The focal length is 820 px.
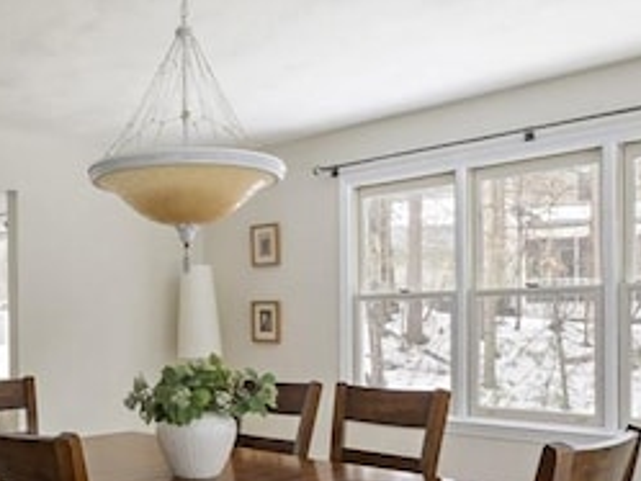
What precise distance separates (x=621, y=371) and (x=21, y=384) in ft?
9.19

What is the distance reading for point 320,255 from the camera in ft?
17.6

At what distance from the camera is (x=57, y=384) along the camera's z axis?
16.6ft

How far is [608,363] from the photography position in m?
4.23

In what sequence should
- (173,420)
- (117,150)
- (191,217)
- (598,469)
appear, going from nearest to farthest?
(598,469), (173,420), (191,217), (117,150)

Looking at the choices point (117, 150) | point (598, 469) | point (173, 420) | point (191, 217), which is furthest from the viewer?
point (117, 150)

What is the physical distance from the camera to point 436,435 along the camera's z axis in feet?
9.09

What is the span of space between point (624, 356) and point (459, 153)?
53.5 inches

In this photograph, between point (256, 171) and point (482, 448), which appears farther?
point (482, 448)

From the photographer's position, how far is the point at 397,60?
160 inches

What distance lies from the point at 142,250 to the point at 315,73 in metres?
2.10

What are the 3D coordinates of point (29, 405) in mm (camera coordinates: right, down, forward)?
(-1226, 692, 3276)

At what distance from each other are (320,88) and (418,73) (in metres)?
0.49

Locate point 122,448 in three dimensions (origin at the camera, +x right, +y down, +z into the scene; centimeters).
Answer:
(-73, 77, 289)

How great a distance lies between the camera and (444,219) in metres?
4.93

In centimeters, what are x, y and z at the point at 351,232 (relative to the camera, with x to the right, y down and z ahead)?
(16, -3, 526)

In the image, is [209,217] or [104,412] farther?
[104,412]

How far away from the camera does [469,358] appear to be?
4.71 metres

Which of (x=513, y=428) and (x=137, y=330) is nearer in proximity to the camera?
(x=513, y=428)

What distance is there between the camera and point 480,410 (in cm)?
467

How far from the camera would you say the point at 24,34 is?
338 cm

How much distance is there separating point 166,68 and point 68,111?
0.96 m

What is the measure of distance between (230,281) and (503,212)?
1.99 meters
